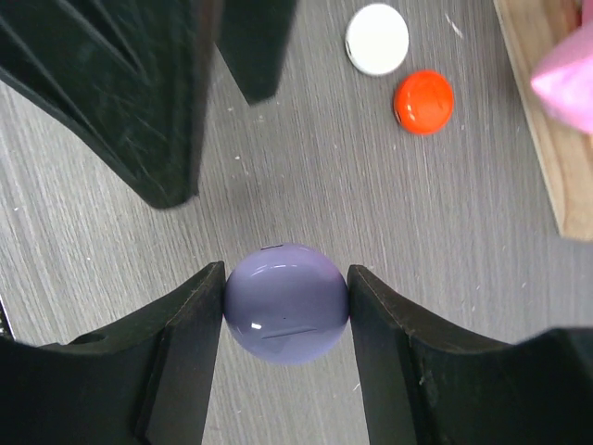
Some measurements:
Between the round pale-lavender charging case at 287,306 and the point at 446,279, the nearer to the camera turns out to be the round pale-lavender charging case at 287,306.
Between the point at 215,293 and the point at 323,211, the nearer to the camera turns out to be the point at 215,293.
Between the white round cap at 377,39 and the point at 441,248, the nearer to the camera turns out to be the white round cap at 377,39.
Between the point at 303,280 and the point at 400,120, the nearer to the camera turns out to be the point at 303,280.
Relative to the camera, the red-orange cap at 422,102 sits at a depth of 28 cm.
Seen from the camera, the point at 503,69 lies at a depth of 32 cm.
